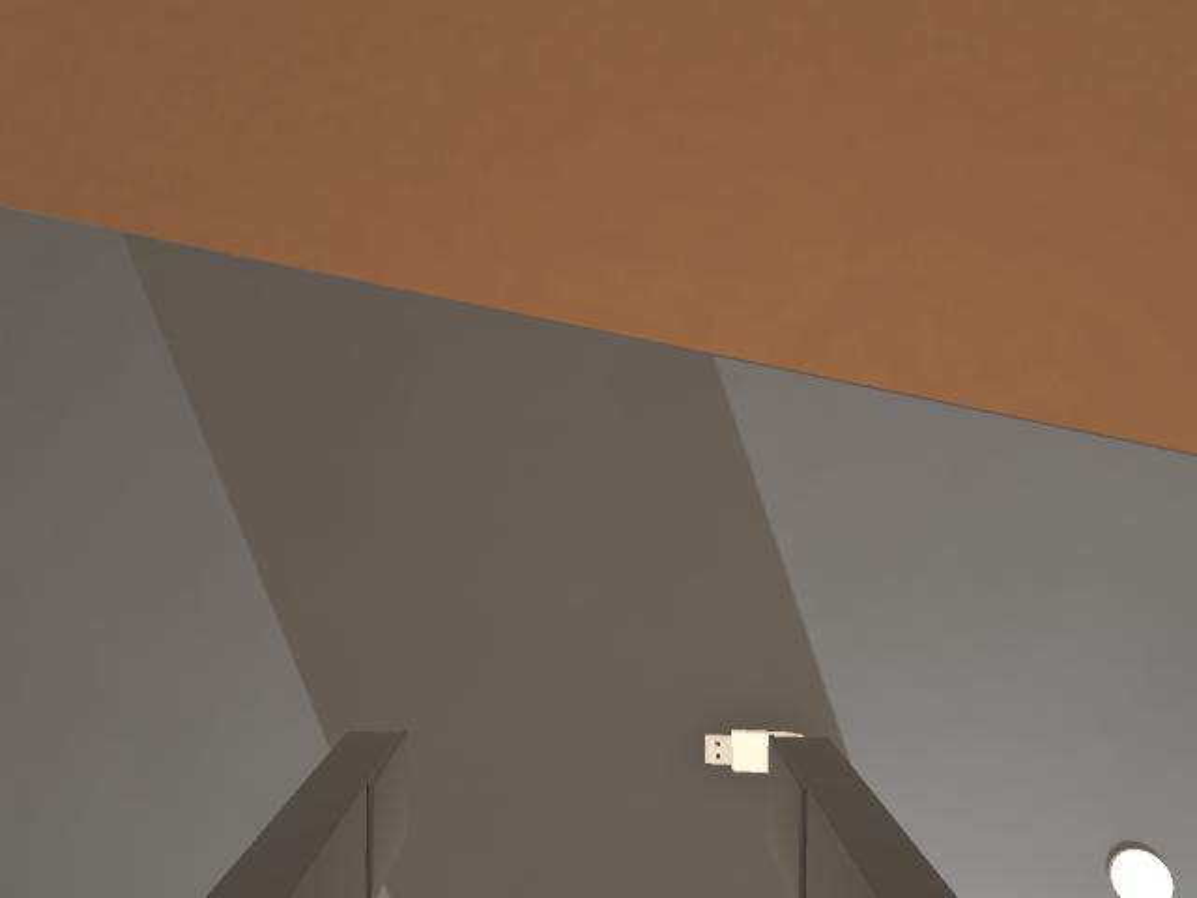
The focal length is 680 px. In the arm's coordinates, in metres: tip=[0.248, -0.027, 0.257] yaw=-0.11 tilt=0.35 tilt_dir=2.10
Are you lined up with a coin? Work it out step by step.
Coin: pixel (1139, 874)
Going straight down, the gripper lands at: (682, 695)
Gap right in the image: about 0.180 m
Gap up in the image: about -0.063 m
Image right, in the arm's axes = (cos(yaw), sin(yaw)) = (cos(-0.11), sin(-0.11)) = (0.994, -0.110)
Image up, in the arm's axes = (-sin(yaw), cos(yaw)) = (0.110, 0.994)
Move = gap right * image right + gap up * image up = 0.180 * (0.994, -0.110) + (-0.063) * (0.110, 0.994) = (0.172, -0.082) m
Target = tip + move = (0.248, -0.027) + (0.172, -0.082) = (0.420, -0.109) m
Length of the move = sqrt(0.172^2 + (-0.082)^2) = 0.191 m
Lined up (within 0.02 m)? 0.191 >= 0.02, so no
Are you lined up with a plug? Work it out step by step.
Plug: pixel (741, 749)
Going straight down, the gripper lands at: (682, 695)
Gap right in the image: about 0.027 m
Gap up in the image: about -0.022 m
Image right, in the arm's axes = (cos(yaw), sin(yaw)) = (cos(-0.11), sin(-0.11)) = (0.994, -0.110)
Image up, in the arm's axes = (-sin(yaw), cos(yaw)) = (0.110, 0.994)
Move = gap right * image right + gap up * image up = 0.027 * (0.994, -0.110) + (-0.022) * (0.110, 0.994) = (0.024, -0.025) m
Target = tip + move = (0.248, -0.027) + (0.024, -0.025) = (0.272, -0.052) m
Length of the move = sqrt(0.024^2 + (-0.025)^2) = 0.035 m
Lined up (within 0.02 m)? 0.035 >= 0.02, so no
